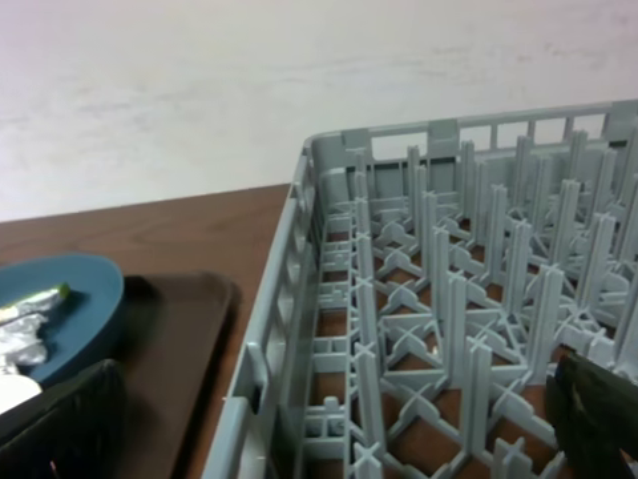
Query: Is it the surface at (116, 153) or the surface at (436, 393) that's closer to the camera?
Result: the surface at (436, 393)
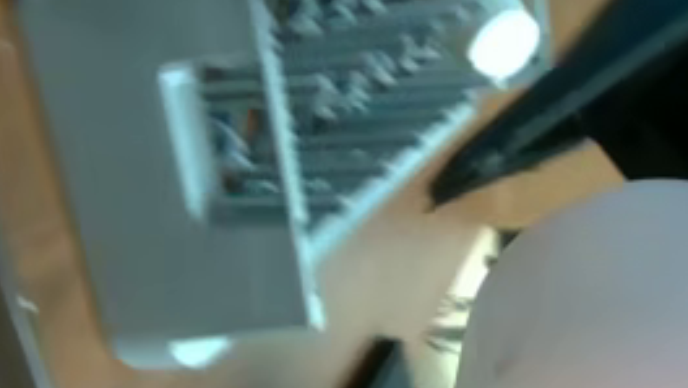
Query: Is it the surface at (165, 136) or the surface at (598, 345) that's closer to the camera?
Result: the surface at (598, 345)
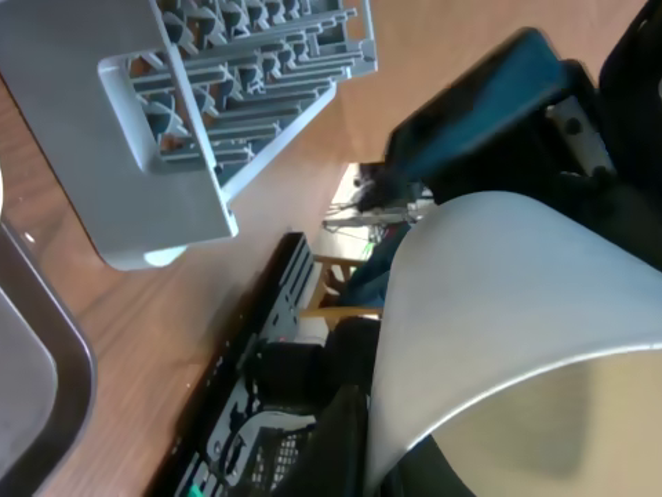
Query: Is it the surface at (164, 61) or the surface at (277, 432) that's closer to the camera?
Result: the surface at (164, 61)
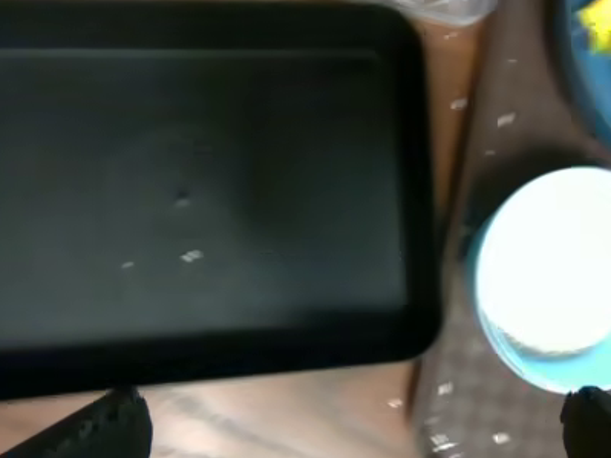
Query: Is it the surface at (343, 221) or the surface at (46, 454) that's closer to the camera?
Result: the surface at (46, 454)
